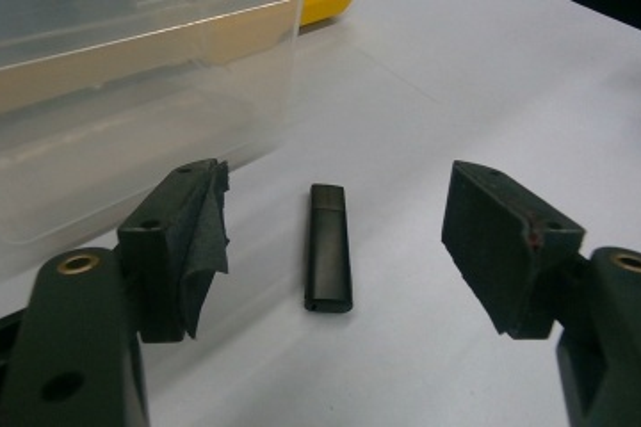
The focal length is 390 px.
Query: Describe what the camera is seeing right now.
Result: Two dark gripper fingers with worn black padding are open on either side of a slim black object, which looks like a USB stick or lighter. A translucent plastic container is at the upper left, with a bit of something yellow behind it. Everything sits on a plain pale surface.
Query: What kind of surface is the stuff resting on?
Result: It's a smooth, plain, whitish-grey surface, probably a tabletop.
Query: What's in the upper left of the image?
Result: A translucent plastic container
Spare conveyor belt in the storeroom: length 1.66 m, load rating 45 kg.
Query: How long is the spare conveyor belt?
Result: The spare conveyor belt is 1.66 m long.
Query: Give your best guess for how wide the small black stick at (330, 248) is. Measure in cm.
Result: about 1.7 cm
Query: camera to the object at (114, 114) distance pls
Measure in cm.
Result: about 19.7 cm
